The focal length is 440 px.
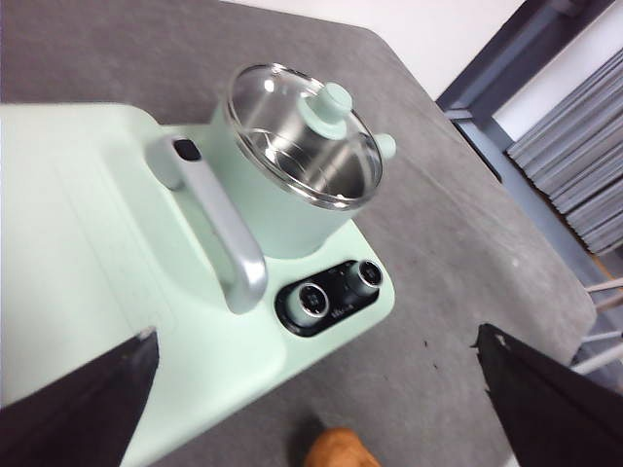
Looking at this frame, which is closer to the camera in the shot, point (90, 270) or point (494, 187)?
point (90, 270)

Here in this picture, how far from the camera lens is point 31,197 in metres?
0.276

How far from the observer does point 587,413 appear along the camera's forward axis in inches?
3.03

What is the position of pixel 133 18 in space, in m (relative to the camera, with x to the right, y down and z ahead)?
(-0.240, -0.279, 0.576)

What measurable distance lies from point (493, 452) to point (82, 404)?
0.506 metres

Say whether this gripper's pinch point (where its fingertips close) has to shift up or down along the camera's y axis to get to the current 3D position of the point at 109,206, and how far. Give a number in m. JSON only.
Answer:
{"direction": "up", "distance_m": 0.048}

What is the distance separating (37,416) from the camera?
80 millimetres

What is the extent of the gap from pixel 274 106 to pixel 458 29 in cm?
103.2

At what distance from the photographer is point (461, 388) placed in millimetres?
516

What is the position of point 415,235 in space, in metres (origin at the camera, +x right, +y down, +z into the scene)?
(0.140, 0.003, 0.645)

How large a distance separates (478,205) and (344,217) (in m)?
0.508

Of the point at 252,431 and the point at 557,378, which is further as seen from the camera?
the point at 252,431

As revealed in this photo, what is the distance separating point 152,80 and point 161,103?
38mm

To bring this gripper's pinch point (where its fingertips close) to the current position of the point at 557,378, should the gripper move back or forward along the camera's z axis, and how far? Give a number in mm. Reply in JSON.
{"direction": "back", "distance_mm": 35}

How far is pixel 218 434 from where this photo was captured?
34.2 centimetres

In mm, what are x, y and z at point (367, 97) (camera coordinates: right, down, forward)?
(90, -252, 818)

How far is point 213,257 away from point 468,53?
133.0cm

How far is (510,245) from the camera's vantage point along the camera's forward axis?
0.790 metres

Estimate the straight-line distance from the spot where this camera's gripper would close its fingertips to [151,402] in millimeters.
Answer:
168

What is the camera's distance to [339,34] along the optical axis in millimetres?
914

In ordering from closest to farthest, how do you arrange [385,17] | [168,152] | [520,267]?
[168,152] < [520,267] < [385,17]

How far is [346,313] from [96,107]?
268mm

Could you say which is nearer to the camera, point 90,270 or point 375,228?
point 90,270

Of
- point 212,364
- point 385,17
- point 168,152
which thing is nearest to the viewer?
point 212,364

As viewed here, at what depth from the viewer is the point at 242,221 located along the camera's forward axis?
0.997ft

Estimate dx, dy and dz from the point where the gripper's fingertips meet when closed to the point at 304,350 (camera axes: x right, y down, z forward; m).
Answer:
(-0.013, 0.064, 0.229)

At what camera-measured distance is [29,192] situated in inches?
10.90
